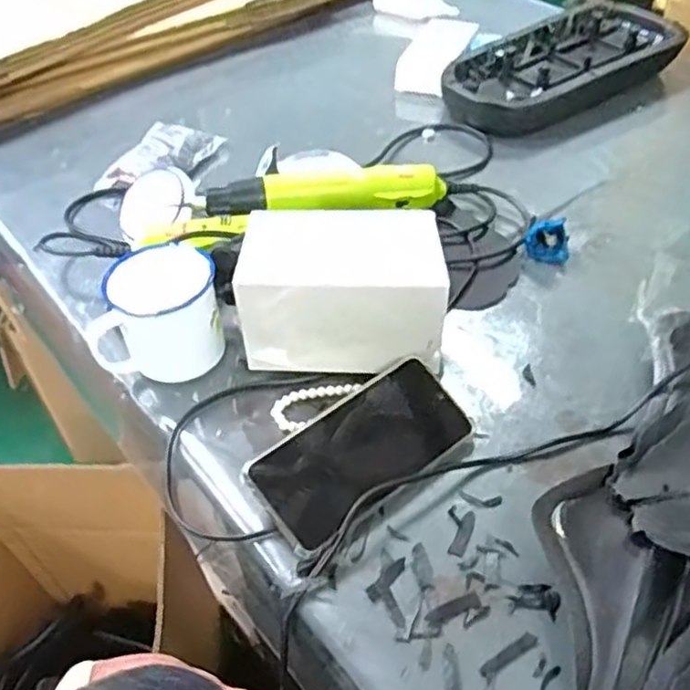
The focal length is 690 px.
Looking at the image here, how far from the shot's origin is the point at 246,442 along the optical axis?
1.733 feet

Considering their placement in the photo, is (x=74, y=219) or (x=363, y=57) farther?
(x=363, y=57)

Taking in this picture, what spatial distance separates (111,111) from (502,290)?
1.883ft

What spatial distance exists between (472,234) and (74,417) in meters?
0.867

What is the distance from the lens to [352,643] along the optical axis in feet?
1.321

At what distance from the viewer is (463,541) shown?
17.95 inches

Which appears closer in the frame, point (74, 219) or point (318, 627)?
point (318, 627)

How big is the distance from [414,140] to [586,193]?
0.200 m

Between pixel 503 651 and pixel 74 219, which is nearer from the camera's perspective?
pixel 503 651

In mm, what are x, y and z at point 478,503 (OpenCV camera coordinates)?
(95, 114, 479)

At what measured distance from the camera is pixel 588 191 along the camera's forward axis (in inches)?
30.30

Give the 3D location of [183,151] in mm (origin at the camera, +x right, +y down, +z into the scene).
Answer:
(-182, -207, 822)

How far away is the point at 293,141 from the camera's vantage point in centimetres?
88.3

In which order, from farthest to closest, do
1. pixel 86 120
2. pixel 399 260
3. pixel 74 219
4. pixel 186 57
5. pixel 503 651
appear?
1. pixel 186 57
2. pixel 86 120
3. pixel 74 219
4. pixel 399 260
5. pixel 503 651

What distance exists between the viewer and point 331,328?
0.548m

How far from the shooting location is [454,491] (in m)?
0.487

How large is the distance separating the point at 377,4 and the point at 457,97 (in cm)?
34.4

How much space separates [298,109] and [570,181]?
0.360 meters

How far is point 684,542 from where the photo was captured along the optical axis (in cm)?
41.3

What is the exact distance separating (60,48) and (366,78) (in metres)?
0.394

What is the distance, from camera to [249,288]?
525 millimetres

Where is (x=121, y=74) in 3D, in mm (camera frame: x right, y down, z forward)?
(-301, -348, 996)

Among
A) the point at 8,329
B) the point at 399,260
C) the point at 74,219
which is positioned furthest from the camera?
the point at 8,329
